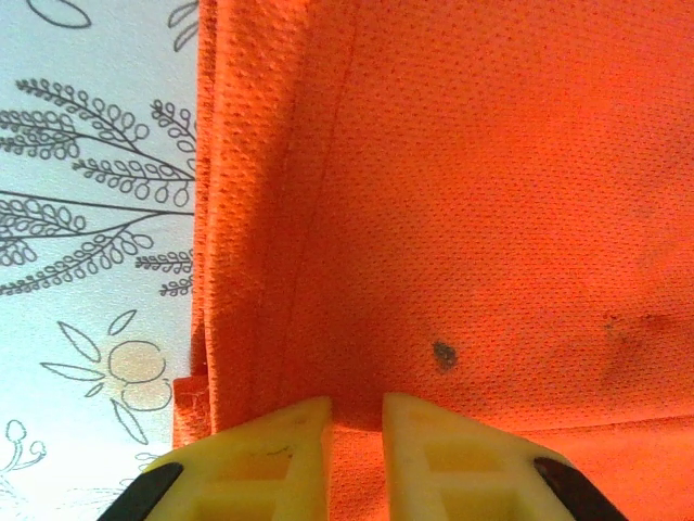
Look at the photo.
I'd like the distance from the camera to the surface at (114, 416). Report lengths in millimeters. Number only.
87

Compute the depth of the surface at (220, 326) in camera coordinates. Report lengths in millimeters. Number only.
80

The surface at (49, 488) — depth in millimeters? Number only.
88

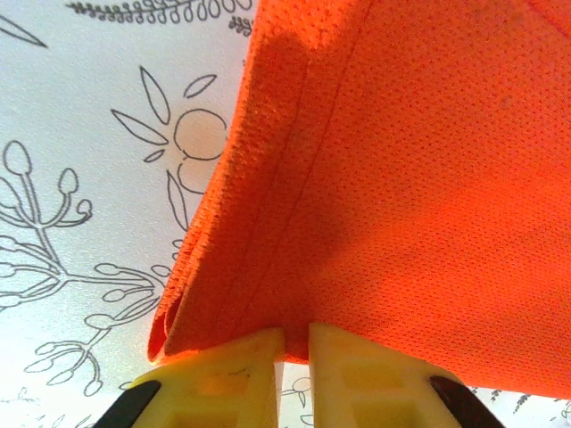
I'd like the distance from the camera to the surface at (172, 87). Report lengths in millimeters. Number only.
64

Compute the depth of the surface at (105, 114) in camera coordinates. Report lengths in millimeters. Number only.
63

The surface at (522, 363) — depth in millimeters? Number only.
114

